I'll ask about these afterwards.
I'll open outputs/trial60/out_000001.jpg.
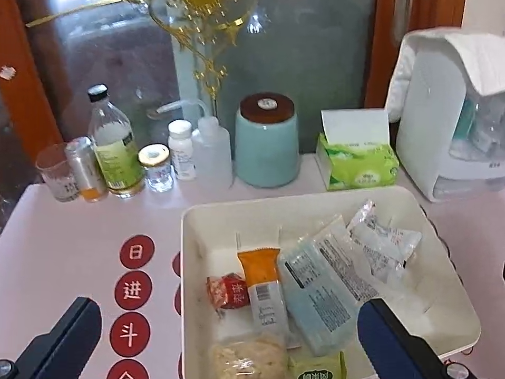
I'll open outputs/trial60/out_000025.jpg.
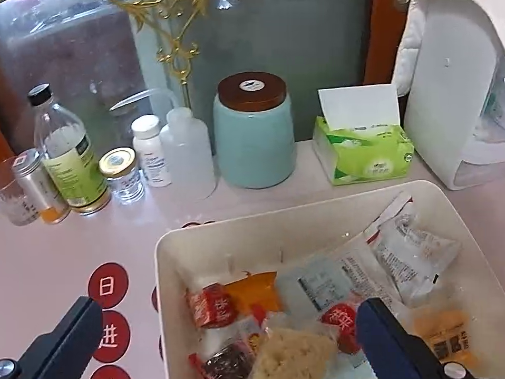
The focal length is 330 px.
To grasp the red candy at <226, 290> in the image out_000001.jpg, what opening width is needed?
Best guess: 0.048 m.
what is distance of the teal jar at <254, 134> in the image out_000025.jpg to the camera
It's 0.381 m away.
